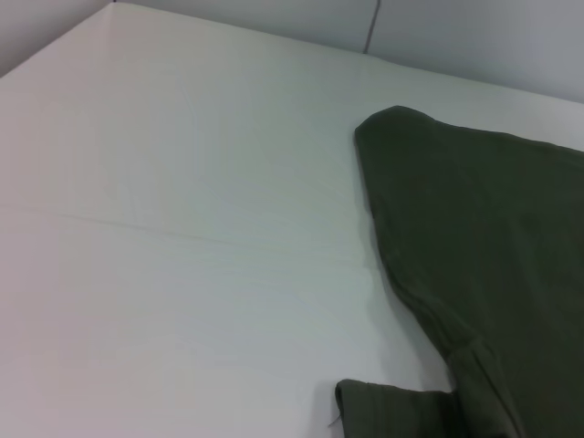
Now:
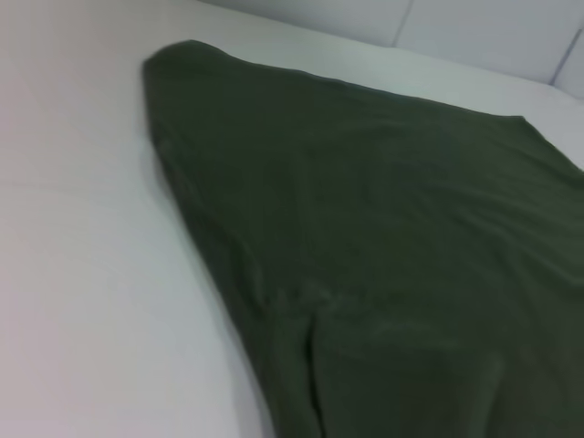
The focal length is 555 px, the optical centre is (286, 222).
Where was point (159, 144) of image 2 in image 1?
[377, 214]
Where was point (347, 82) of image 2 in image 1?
[559, 146]
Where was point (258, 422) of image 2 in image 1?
out of view
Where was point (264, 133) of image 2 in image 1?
[477, 204]
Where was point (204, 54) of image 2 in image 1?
[411, 120]
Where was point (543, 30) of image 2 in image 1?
out of view
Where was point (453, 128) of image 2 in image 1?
out of view
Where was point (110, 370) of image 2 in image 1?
out of view
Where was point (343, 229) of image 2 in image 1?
[578, 318]
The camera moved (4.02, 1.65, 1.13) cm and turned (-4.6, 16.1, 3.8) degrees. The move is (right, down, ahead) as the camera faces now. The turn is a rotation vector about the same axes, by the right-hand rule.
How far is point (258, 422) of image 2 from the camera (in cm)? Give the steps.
In image 1: out of view, so can't triangulate
Depth ~ 22.6 cm
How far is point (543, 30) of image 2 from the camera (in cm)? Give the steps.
In image 1: out of view, so can't triangulate
Depth ~ 105.0 cm
